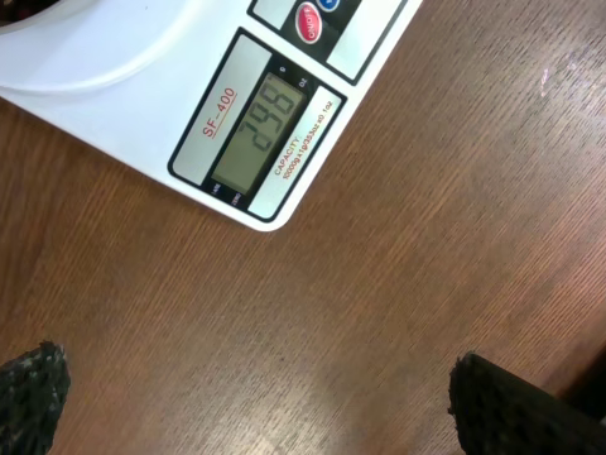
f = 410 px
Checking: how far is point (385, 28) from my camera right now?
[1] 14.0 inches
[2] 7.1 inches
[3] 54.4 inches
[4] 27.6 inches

[2] 7.1 inches

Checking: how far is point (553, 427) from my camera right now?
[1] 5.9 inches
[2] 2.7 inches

[2] 2.7 inches

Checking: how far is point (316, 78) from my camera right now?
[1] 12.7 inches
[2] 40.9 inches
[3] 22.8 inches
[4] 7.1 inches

[4] 7.1 inches

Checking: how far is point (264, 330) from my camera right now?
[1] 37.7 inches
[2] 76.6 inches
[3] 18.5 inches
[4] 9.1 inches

[4] 9.1 inches

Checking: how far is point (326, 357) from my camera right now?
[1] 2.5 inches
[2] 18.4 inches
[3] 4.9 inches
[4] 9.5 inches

[4] 9.5 inches

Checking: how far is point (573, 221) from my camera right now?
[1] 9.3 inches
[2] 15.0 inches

[1] 9.3 inches

